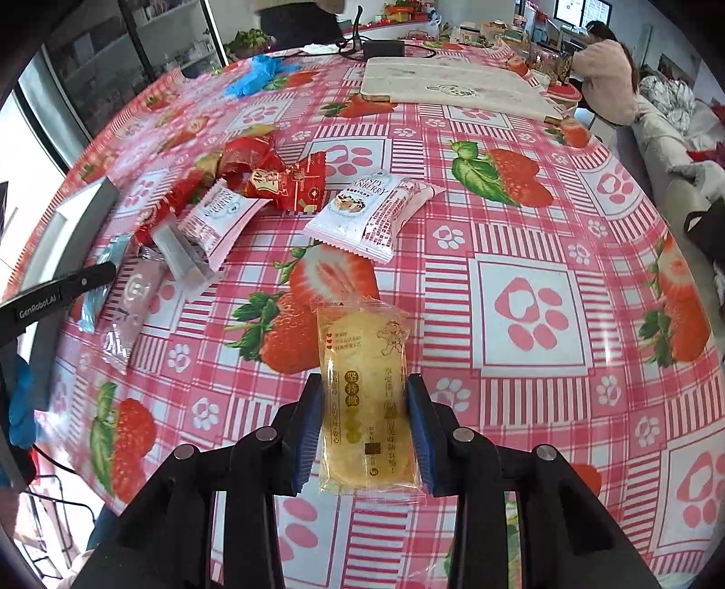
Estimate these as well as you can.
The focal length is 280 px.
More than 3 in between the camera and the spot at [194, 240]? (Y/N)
Y
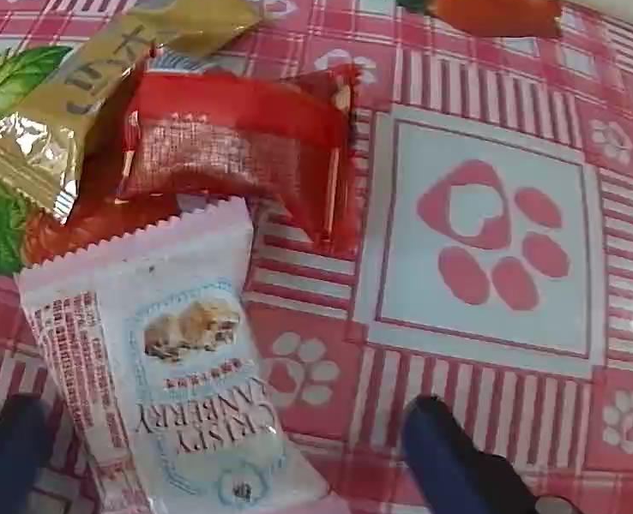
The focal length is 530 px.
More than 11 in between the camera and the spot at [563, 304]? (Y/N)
N
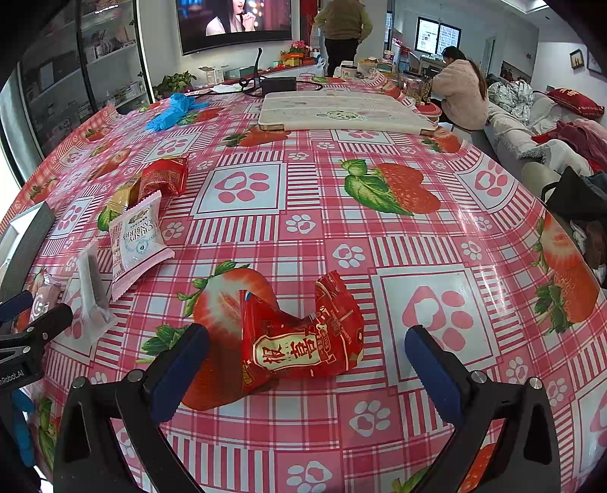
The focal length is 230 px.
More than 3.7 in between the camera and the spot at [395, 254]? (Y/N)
Y
